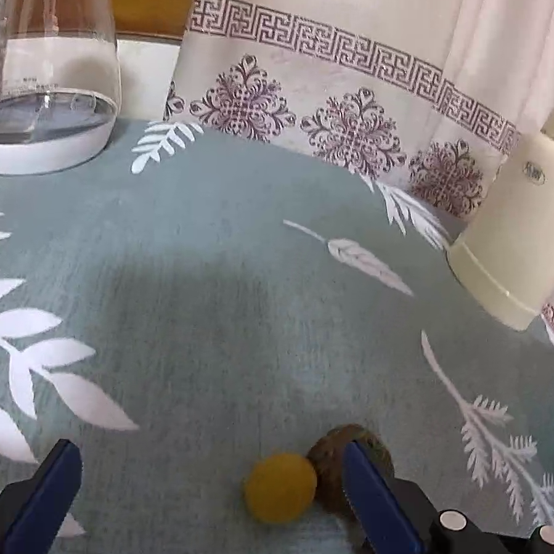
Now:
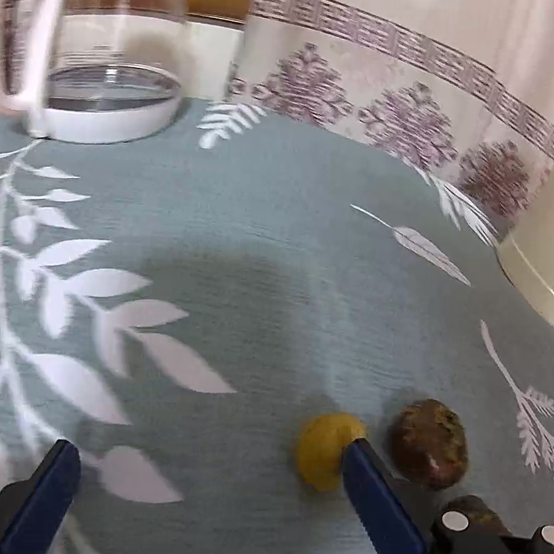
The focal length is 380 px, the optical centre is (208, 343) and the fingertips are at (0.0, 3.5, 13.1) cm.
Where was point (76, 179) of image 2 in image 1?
[2, 216]
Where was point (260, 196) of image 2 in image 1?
[190, 219]
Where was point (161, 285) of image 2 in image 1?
[75, 322]
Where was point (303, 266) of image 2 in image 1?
[227, 291]
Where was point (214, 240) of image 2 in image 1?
[136, 271]
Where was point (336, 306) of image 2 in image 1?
[258, 331]
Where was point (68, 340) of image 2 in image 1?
out of view
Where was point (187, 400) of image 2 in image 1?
[93, 437]
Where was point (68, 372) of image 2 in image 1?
out of view
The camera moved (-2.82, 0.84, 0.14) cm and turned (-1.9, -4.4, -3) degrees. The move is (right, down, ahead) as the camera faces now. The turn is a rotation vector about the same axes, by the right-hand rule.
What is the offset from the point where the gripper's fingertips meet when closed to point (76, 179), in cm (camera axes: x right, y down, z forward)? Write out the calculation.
Match in image 1: (2, 216)
Lens distortion: too large to triangulate
Depth ≈ 22.3 cm
Right of the camera ≈ -8.7 cm
Down from the camera ≈ -10.8 cm
Offset = (right, down, depth) − fingertips = (-8.7, -10.8, 22.3) − (0.0, 3.5, 13.1) = (-8.7, -14.3, 9.2) cm
Is that point where the fingertips would close? no
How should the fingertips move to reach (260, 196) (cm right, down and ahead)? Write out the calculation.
Match in image 1: (190, 219)
Lens distortion: too large to triangulate
Depth ≈ 25.0 cm
Right of the camera ≈ 3.7 cm
Down from the camera ≈ -10.3 cm
Offset = (right, down, depth) − fingertips = (3.7, -10.3, 25.0) − (0.0, 3.5, 13.1) = (3.7, -13.8, 11.9) cm
Is that point where the fingertips would close? no
